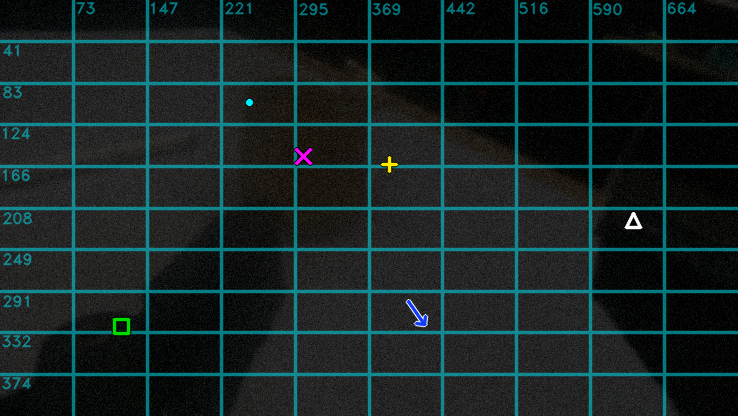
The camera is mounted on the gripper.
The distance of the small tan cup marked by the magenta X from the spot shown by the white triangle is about 8.0 inches.
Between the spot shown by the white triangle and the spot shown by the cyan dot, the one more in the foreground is the spot shown by the white triangle.
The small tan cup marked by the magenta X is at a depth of 10.5 inches.
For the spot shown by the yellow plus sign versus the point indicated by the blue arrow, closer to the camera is the point indicated by the blue arrow.
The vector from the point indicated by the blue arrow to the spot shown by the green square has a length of 7.8 inches.
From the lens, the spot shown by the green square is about 2.6 inches away.
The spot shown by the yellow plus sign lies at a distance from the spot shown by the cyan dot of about 6.3 inches.
